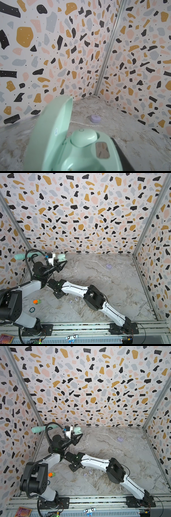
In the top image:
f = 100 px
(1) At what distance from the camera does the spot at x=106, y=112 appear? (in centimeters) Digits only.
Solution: 67.2
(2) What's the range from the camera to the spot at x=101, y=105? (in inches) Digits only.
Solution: 29.4
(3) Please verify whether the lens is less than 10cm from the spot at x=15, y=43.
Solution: No
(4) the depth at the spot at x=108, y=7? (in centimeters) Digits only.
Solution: 63.3
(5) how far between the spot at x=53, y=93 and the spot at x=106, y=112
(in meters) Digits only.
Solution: 0.381
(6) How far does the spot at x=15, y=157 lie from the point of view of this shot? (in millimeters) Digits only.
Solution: 299
